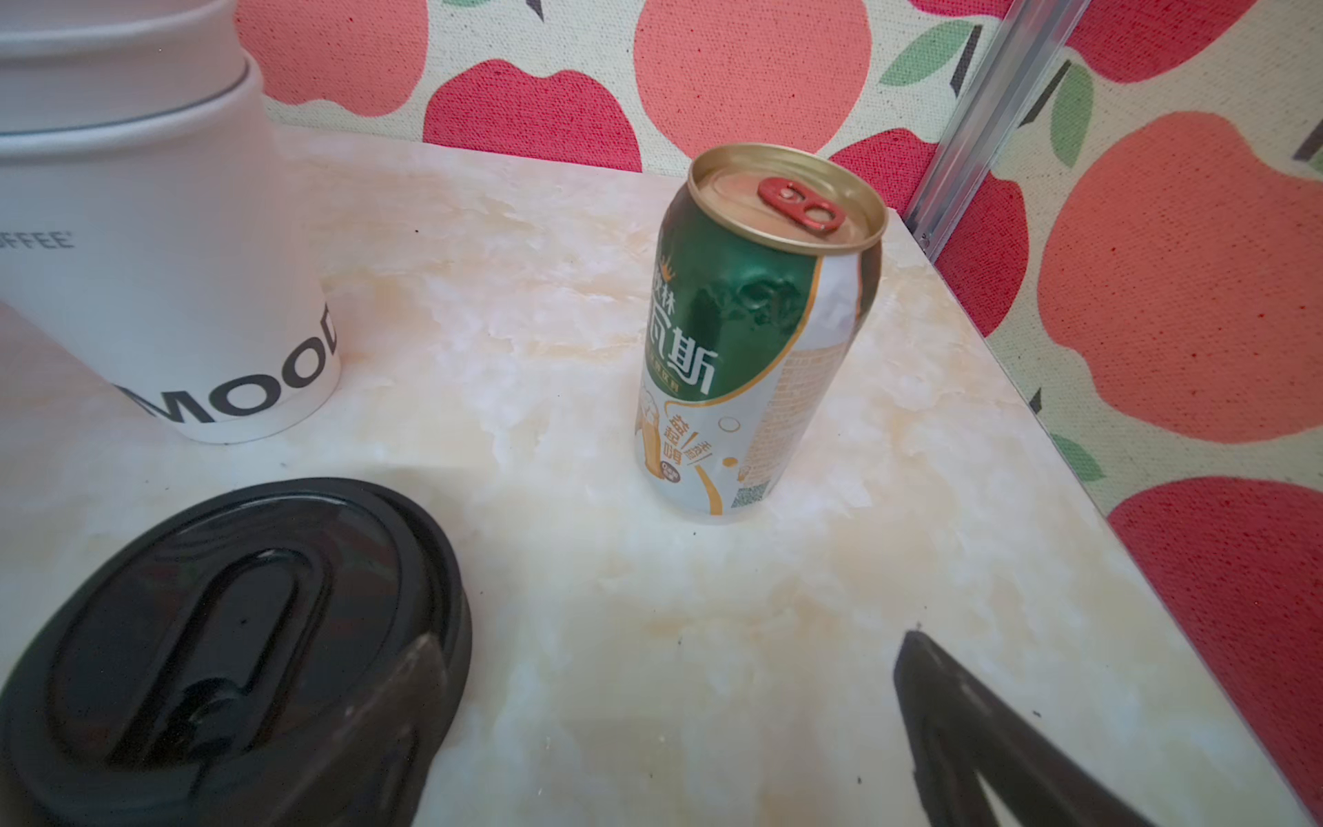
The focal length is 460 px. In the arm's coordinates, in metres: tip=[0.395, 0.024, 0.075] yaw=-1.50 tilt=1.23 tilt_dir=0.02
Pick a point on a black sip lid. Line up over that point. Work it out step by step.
Black sip lid: pixel (241, 681)
Where the gripper would land: (632, 726)
Offset right in the picture: about -0.089 m
Offset up in the picture: about -0.001 m
Picture right, in the arm's axes = (cos(yaw), sin(yaw)) = (cos(-1.50), sin(-1.50)) = (0.071, -0.997)
Picture up, in the arm's axes = (-sin(yaw), cos(yaw)) = (0.997, 0.071)
Move = offset right * picture right + offset up * picture up = -0.089 * (0.071, -0.997) + (-0.001) * (0.997, 0.071) = (-0.007, 0.089) m
Target = tip + move = (0.395, 0.024) + (-0.007, 0.089) = (0.388, 0.113) m
Distance to move = sqrt((-0.007)^2 + 0.089^2) = 0.089 m
Lined up already (within 0.02 m)? 0.089 >= 0.02, so no
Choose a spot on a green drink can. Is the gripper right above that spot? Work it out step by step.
Green drink can: pixel (769, 242)
Where the gripper would land: (632, 726)
Offset right in the picture: about 0.018 m
Offset up in the picture: about 0.071 m
Picture right, in the arm's axes = (cos(yaw), sin(yaw)) = (cos(-1.50), sin(-1.50)) = (0.071, -0.997)
Picture up, in the arm's axes = (-sin(yaw), cos(yaw)) = (0.997, 0.071)
Move = offset right * picture right + offset up * picture up = 0.018 * (0.071, -0.997) + 0.071 * (0.997, 0.071) = (0.072, -0.013) m
Target = tip + move = (0.395, 0.024) + (0.072, -0.013) = (0.467, 0.011) m
Distance to move = sqrt(0.072^2 + (-0.013)^2) = 0.073 m
Lined up (within 0.02 m)? 0.073 >= 0.02, so no
